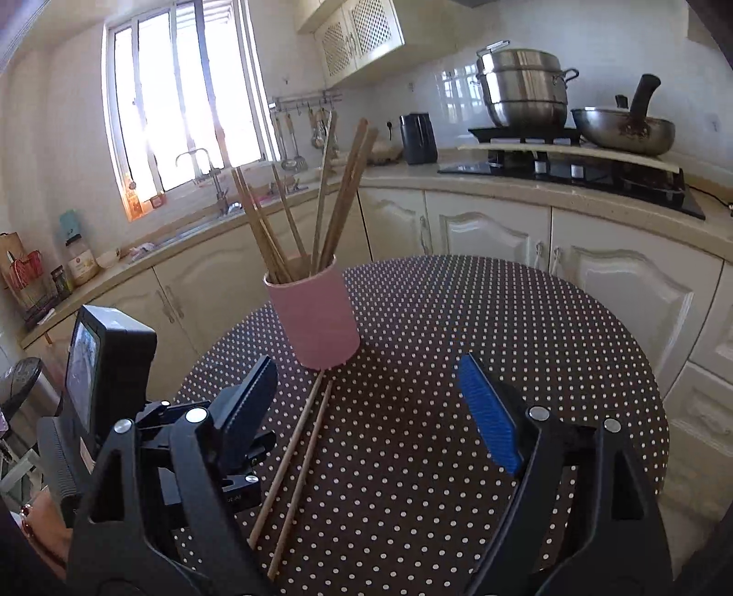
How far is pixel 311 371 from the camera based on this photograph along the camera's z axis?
30.2cm

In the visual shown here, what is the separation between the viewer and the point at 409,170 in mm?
1000

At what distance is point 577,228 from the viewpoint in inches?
17.39

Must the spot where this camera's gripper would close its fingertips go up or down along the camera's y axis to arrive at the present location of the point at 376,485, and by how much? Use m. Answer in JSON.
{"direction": "down", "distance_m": 0.118}

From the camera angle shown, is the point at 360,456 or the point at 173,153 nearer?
the point at 360,456

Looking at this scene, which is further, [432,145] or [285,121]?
[285,121]

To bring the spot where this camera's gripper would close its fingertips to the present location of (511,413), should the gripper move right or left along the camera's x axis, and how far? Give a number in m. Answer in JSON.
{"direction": "right", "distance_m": 0.044}

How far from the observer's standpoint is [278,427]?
0.784 ft

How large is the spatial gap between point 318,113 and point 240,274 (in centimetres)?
112.0

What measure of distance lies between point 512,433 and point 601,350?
10.34 inches

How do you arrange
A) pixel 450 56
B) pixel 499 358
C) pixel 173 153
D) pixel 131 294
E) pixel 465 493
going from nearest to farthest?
pixel 465 493, pixel 499 358, pixel 131 294, pixel 450 56, pixel 173 153

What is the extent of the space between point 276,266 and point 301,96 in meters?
1.556

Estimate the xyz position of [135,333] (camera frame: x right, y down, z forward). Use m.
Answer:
(-0.094, 0.021, 0.085)

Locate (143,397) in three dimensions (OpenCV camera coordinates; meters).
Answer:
(-0.099, 0.051, 0.086)

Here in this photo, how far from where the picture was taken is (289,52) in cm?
122.8

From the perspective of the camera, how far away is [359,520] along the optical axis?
0.489 feet

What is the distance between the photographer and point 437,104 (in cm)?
124.8

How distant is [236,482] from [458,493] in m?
0.151

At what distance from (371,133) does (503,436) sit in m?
0.211

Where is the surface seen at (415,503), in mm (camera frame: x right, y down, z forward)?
(35, 159, 154)

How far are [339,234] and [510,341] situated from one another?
21.3cm

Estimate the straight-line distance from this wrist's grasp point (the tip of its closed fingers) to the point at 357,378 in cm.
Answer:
16.5

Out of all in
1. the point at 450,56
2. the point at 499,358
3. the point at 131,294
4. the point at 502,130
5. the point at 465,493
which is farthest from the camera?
the point at 450,56

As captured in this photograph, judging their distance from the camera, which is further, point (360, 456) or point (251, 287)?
point (251, 287)

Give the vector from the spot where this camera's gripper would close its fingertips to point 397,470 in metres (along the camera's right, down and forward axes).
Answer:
(0.023, 0.110, 0.054)

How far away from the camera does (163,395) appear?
0.896m

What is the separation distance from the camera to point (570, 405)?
18.4cm
